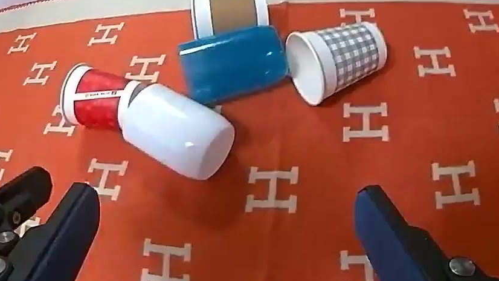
Q1. Which half of the picture would contain the white cup at (171, 128), right or left, after a flip that keeps the left and right edges where they are?
A1. left

Q2. Seen from the reverse side of a transparent slide of this photo, which side of the blue cup at (232, 65) is the red paper cup at (94, 97) on: left or right?
A2. right

Q3. If the red paper cup at (94, 97) got shoved toward the blue cup at (232, 65), would it move to the right from the camera's view?
A3. yes

Q4. If someone accidentally deleted half the image and the white cup at (171, 128) vanished, which half went, left or right?
A4. left

